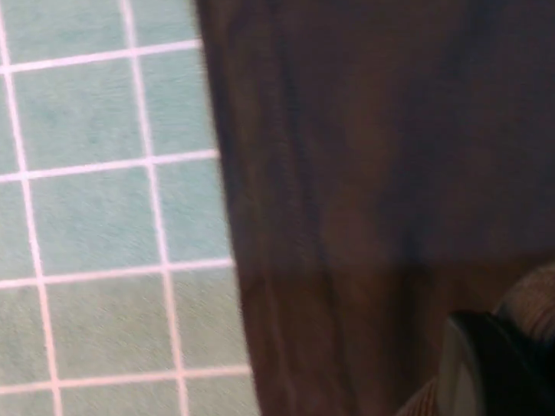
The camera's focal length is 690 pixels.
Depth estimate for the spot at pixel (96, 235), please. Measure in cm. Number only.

24.6

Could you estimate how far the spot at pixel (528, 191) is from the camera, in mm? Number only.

223

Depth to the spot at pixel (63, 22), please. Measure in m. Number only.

0.239

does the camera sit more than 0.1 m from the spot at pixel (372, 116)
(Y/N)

Y

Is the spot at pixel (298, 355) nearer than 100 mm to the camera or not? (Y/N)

N

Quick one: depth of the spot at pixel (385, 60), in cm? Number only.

23.1

